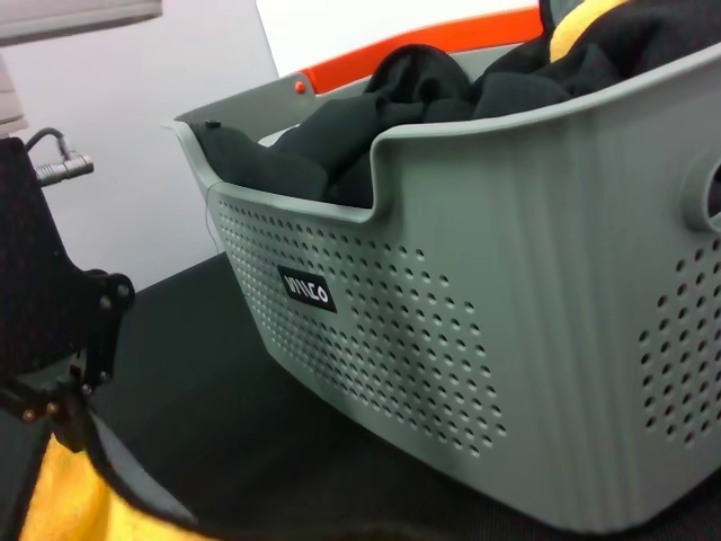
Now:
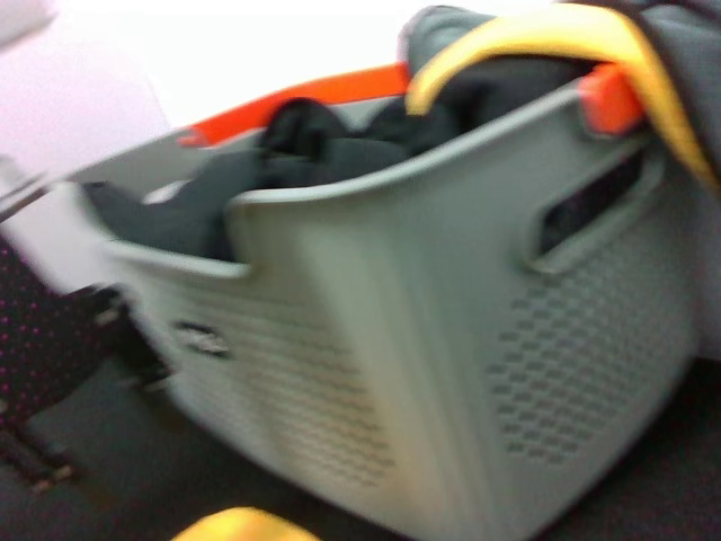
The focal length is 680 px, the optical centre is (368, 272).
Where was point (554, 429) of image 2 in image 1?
[693, 405]
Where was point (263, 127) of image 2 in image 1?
[372, 76]
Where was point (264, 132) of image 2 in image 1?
[373, 81]
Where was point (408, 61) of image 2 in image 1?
[541, 4]
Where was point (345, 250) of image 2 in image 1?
[493, 194]
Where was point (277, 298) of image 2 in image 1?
[403, 245]
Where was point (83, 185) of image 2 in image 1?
[196, 127]
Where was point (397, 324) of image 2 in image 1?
[542, 278]
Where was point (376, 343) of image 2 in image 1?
[514, 298]
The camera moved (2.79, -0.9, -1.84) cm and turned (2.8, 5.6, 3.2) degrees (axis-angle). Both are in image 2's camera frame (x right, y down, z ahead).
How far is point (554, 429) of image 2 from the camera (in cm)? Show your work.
Same point in image 1: (693, 405)
Lens distortion: small
Corrected for the turn = (693, 405) rotated by (-2.8, -5.6, -3.2) degrees = (625, 418)
Parallax in x = 625 - 554 = 71 px
Pixels from centre = 625 - 368 = 257 px
Depth = (focal length * move right - pixels from centre * move ahead) / parallax = (680 * 2.79 - 257 * (-1.84)) / 71 = (1897.2 - (-472.88)) / 71 = 2370.08 / 71 = 33.4 cm
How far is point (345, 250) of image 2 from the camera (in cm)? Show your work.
Same point in image 1: (493, 194)
Lens distortion: small
Corrected for the turn = (493, 194) rotated by (-2.8, -5.6, -3.2) degrees = (421, 223)
Parallax in x = 421 - 345 = 76 px
Pixels from centre = 421 - 368 = 53 px
Depth = (focal length * move right - pixels from centre * move ahead) / parallax = (680 * 2.79 - 53 * (-1.84)) / 76 = (1897.2 - (-97.52)) / 76 = 1994.72 / 76 = 26.2 cm
